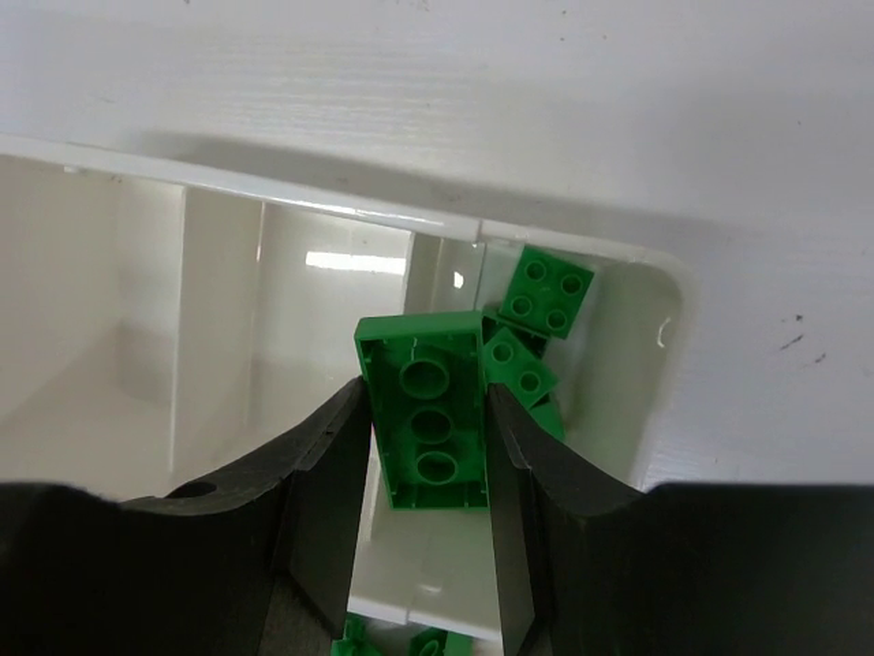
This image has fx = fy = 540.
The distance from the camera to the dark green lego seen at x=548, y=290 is 22.9 cm.
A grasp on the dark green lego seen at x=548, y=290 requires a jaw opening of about 3.2 cm.
